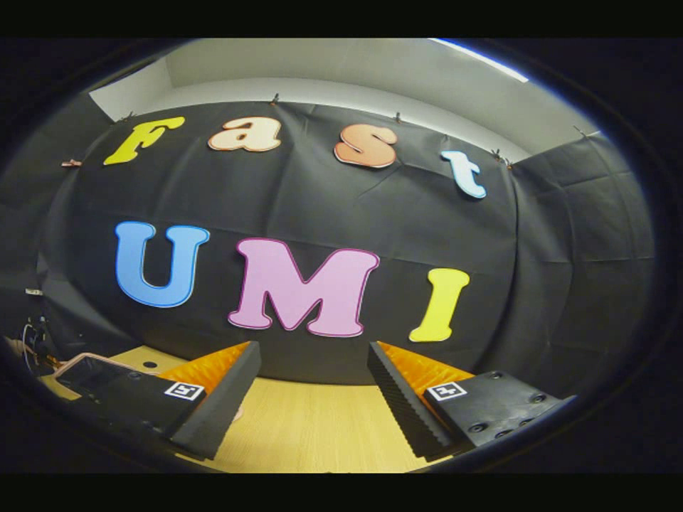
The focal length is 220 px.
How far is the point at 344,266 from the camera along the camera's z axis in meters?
0.56

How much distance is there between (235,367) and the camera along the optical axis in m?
0.09

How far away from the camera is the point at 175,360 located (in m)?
0.53

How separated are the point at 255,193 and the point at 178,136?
1.421 ft

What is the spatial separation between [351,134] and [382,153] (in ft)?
0.39

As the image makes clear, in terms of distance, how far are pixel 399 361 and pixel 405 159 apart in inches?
26.77

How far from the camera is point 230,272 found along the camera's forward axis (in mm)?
502

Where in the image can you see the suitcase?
(89, 366)

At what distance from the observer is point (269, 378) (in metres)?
0.57

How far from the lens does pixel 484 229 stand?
2.180ft

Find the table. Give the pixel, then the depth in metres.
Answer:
(313,427), 0.417 metres

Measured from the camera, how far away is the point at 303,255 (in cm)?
54.1

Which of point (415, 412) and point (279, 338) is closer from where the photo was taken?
point (415, 412)

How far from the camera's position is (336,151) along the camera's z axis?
56.5cm

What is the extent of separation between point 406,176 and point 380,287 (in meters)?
0.39

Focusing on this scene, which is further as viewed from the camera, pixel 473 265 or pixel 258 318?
pixel 473 265

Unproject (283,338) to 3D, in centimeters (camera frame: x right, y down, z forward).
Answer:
(-15.7, 26.0, 54.2)

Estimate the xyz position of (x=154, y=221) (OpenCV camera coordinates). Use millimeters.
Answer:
(-543, -136, 438)

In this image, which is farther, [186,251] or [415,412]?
[186,251]
